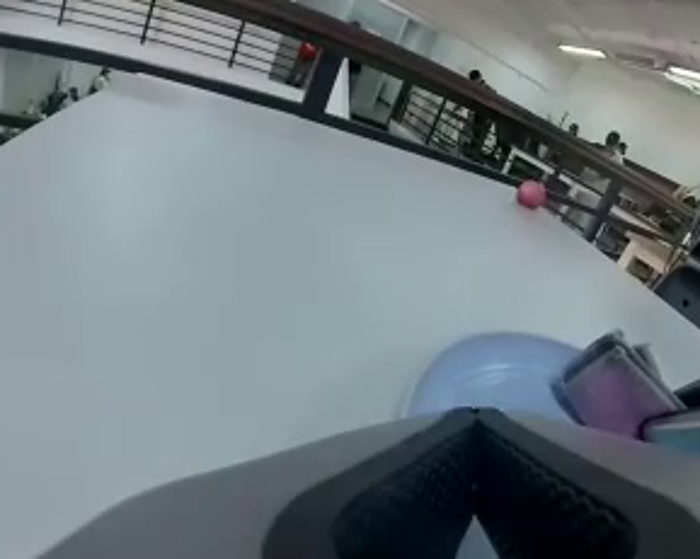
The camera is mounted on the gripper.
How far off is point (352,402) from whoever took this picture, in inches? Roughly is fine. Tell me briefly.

I'd estimate 9 inches.

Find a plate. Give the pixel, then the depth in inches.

(497,376), 9 inches

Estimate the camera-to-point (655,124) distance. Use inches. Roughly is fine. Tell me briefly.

About 150 inches.

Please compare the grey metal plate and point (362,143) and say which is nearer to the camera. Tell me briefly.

I can't find the grey metal plate in this picture.

